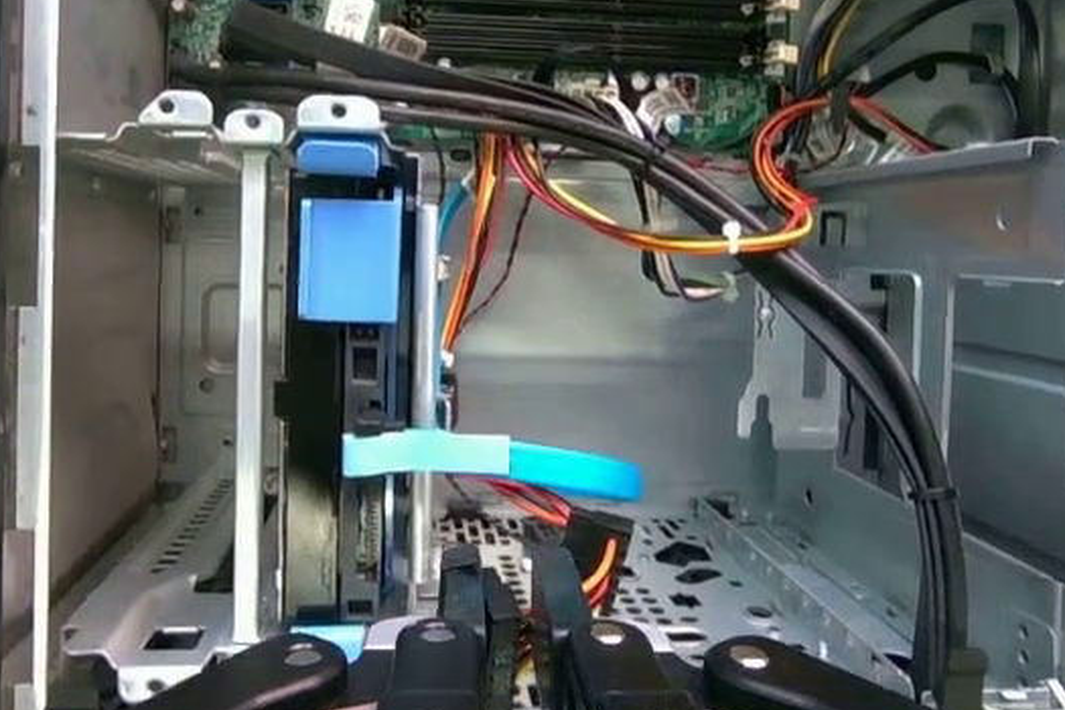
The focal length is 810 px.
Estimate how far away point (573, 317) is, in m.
0.335
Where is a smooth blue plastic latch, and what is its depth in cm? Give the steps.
Location: (349, 236)
Edges: (350, 199), (350, 321)
Size in the image = 321 - 199 = 122 px
Physical size ≈ 2.6 cm
Depth = focal length * physical size / size in the image = 810 * 2.6 / 122 = 17.3 cm
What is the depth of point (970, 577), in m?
0.212
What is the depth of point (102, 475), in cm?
24.5
